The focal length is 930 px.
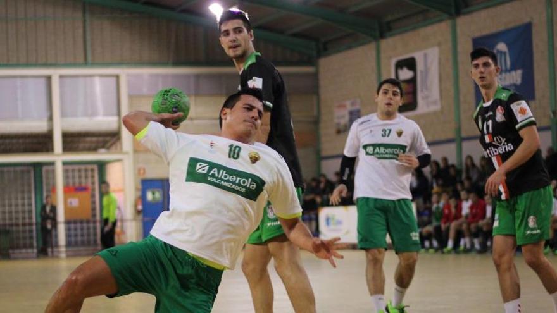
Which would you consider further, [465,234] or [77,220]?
[77,220]

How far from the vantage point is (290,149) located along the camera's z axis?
673 centimetres

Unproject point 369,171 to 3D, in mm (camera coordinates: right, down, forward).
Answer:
(893, 148, 9070)

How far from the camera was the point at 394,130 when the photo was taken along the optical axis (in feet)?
29.8

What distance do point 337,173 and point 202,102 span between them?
18.6ft

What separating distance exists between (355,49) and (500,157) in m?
22.8

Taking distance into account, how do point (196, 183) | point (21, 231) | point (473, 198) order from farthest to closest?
1. point (21, 231)
2. point (473, 198)
3. point (196, 183)

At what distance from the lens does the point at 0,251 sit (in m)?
29.2

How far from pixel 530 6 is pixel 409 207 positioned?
50.0ft

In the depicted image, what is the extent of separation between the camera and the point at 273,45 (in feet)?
106

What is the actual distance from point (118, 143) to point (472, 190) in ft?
45.4

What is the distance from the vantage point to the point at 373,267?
27.8 feet

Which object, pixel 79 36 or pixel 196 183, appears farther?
pixel 79 36

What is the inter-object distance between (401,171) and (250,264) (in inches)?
104

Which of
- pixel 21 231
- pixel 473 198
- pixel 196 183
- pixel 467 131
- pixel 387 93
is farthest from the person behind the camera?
pixel 21 231

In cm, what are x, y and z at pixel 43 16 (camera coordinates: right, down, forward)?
(-766, -456, 3027)

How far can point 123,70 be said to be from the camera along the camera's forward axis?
30797 millimetres

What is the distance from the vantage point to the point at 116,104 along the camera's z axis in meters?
30.6

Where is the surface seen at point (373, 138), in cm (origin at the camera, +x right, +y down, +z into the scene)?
(93, -18, 912)

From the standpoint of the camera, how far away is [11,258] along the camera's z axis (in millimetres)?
28516

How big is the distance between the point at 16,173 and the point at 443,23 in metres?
14.7

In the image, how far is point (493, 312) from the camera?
8.59 meters

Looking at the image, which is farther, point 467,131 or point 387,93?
point 467,131
